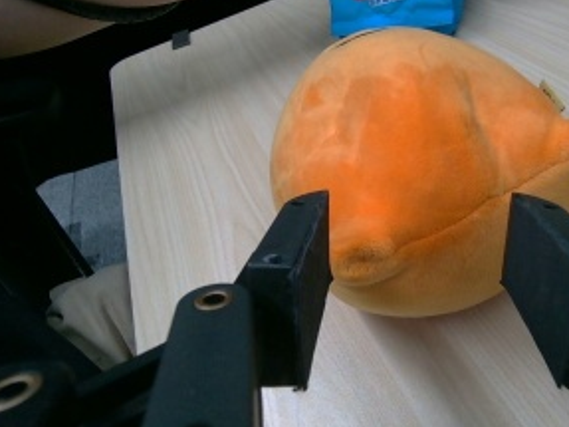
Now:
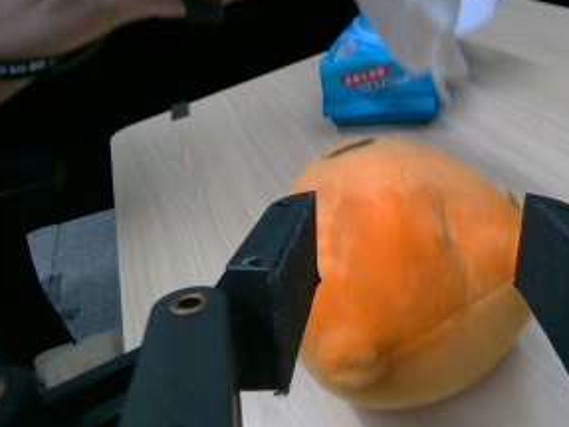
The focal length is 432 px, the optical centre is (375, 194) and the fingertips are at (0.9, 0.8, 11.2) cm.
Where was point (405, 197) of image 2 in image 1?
[425, 73]
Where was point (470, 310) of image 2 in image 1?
[502, 201]
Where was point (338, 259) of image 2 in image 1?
[348, 145]
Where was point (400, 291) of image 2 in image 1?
[420, 175]
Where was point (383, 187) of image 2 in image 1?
[399, 64]
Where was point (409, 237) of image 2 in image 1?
[431, 115]
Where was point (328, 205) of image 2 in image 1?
[336, 91]
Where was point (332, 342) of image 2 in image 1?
[342, 233]
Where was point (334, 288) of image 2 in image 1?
[344, 177]
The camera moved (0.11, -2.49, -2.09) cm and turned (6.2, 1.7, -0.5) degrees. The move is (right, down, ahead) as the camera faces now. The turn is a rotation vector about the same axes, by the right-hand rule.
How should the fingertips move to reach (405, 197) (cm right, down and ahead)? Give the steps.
In image 1: (425, 73)
Lens distortion: small
Without the rotation = (425, 73) rotated by (-6.2, -1.7, 0.5) degrees = (412, 123)
Disparity in y = 123 − 197 = -74 px
Pixels from centre = 123 − 194 = -71 px
Depth = (focal length × move down − pixels from centre × move ahead) / disparity = (432 × (-2.49) − (-71) × (-2.09)) / (-74) = (-1075.68 − 148.39) / (-74) = -1224.07 / (-74) = 16.5 cm
Right of the camera = (x − centre x) × depth / focal length = (405 − 375) × 16.5 / 432 = 1.1 cm
Down from the camera = (y − centre y) × depth / focal length = (197 − 194) × 16.5 / 432 = 0.1 cm
Offset = (right, down, depth) − fingertips = (1.1, 0.1, 16.5) − (0.9, 0.8, 11.2) = (0.2, -0.7, 5.3) cm
Would the fingertips close on that exact spot? no
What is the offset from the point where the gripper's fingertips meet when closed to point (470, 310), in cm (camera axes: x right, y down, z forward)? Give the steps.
In image 1: (502, 201)
Lens distortion: small
Without the rotation = (502, 201) rotated by (-6.2, -1.7, 0.5) degrees = (489, 249)
Disparity in y = 249 − 310 = -61 px
Pixels from centre = 249 − 194 = 55 px
Depth = (focal length × move down − pixels from centre × move ahead) / disparity = (432 × (-2.49) − 55 × (-2.09)) / (-61) = (-1075.68 − (-114.95)) / (-61) = -960.73 / (-61) = 15.7 cm
Right of the camera = (x − centre x) × depth / focal length = (470 − 375) × 15.7 / 432 = 3.5 cm
Down from the camera = (y − centre y) × depth / focal length = (310 − 194) × 15.7 / 432 = 4.2 cm
Offset = (right, down, depth) − fingertips = (3.5, 4.2, 15.7) − (0.9, 0.8, 11.2) = (2.6, 3.4, 4.5) cm
Would the fingertips close on that exact spot? no
